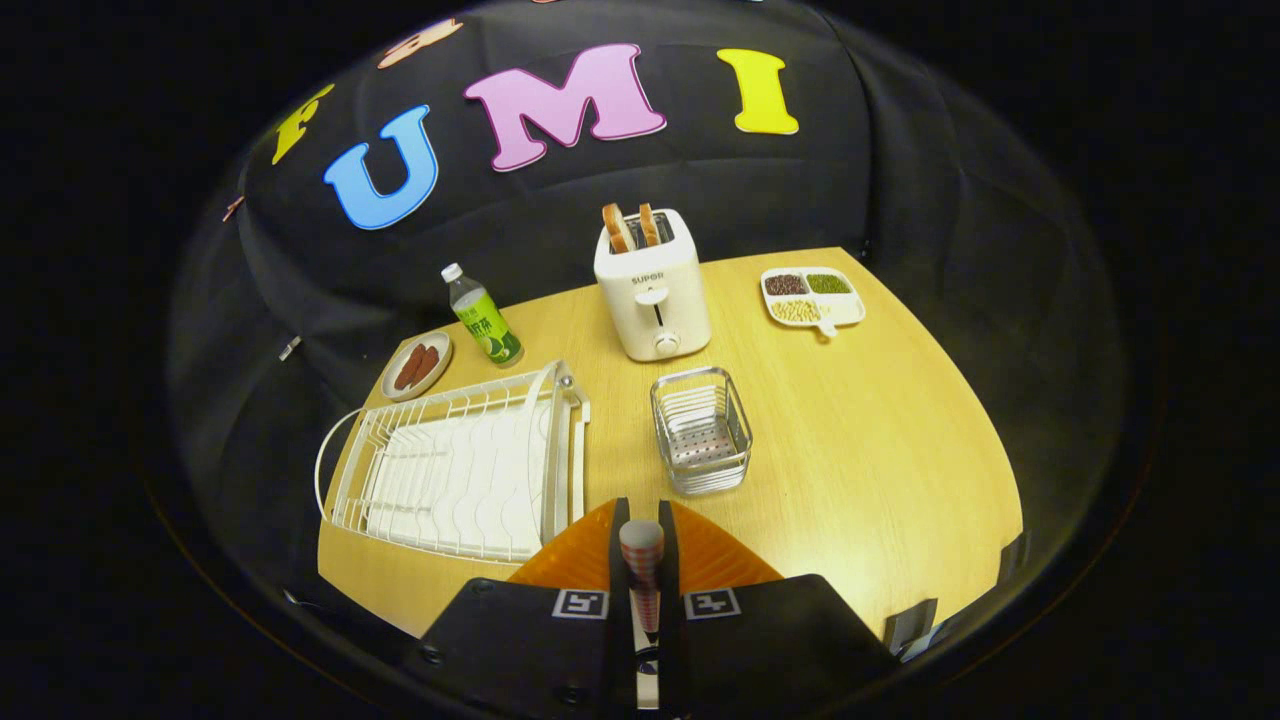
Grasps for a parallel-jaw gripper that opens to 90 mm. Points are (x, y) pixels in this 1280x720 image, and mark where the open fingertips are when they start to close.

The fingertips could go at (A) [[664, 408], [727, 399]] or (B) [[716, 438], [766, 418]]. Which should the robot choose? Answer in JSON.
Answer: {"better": "B", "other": "too_narrow"}

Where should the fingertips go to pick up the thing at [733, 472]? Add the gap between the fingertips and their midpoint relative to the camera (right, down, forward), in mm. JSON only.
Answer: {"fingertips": [[649, 412], [742, 395]], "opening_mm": 89, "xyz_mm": [44, 33, 302]}

